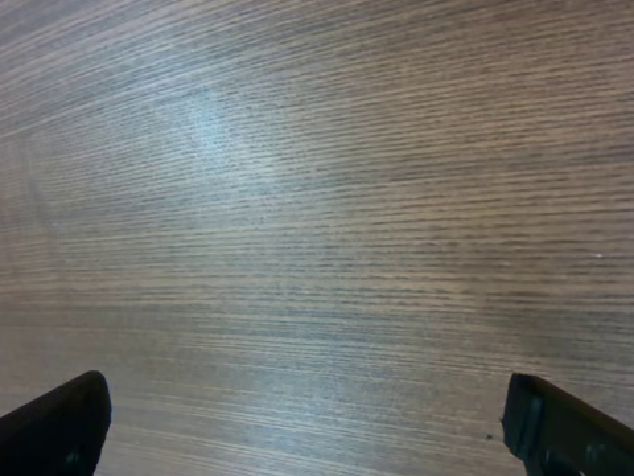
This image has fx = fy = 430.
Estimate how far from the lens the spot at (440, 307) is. 17.1cm
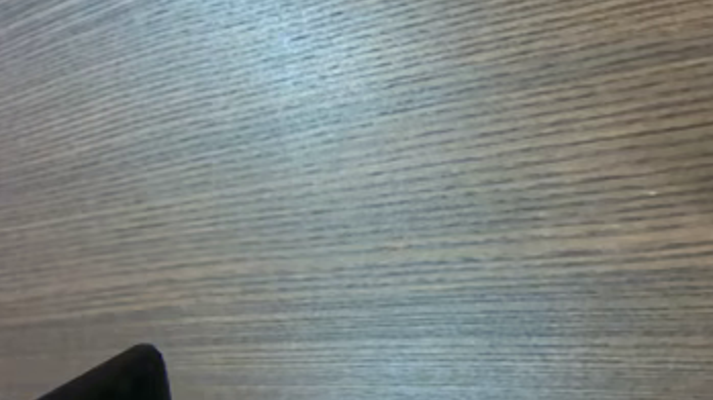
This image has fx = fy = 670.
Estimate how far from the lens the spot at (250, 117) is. 20.9cm
